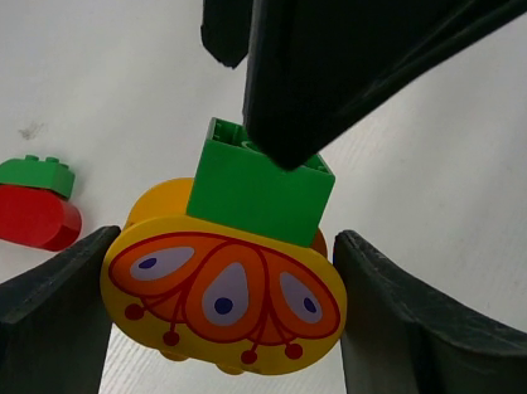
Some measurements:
**Question:** If the two were slid sideways, each keeping its distance from the camera, until they overlapped in the picture, which of the green brick @ (242,190) or the green lego @ (49,174) would be partly hidden?
(A) the green brick
(B) the green lego
**Answer:** B

**Question:** If the robot exchanged the positions of the green brick @ (242,190) and the red oval lego @ (24,215), would the green brick @ (242,190) appear on the right or left of the red oval lego @ (24,215)?
(A) left
(B) right
**Answer:** A

**Question:** Would it be accurate to say the green lego @ (49,174) is farther from the camera than the green brick @ (242,190)?
(A) yes
(B) no
**Answer:** A

**Question:** Pushing the green brick @ (242,190) away from the red oval lego @ (24,215): left or right, camera view?
(A) right
(B) left
**Answer:** A

